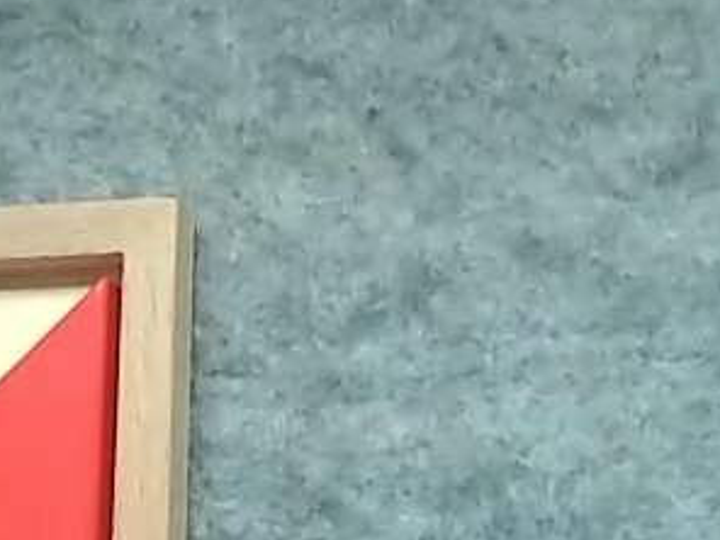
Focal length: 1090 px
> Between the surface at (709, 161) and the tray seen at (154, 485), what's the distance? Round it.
0.11 m.
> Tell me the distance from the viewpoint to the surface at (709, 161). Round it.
0.20 m.
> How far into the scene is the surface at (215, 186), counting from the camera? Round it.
0.21 m.
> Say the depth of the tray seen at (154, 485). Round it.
0.19 m.
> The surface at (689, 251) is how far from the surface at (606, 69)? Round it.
0.04 m.
